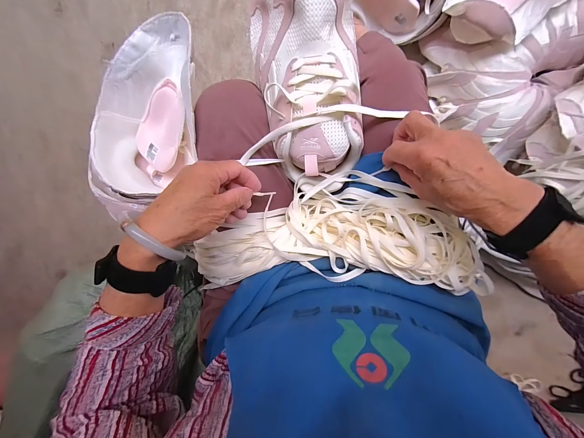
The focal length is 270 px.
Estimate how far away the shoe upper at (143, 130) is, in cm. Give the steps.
Endpoints: (137, 29), (145, 209)
Actual size ≈ 25.4 cm
Apparent size = √((145 − 137)² + (209 − 29)²) = 180 px
Depth = focal length × actual size / apparent size = 270 × 25.4 / 180 = 38.1 cm
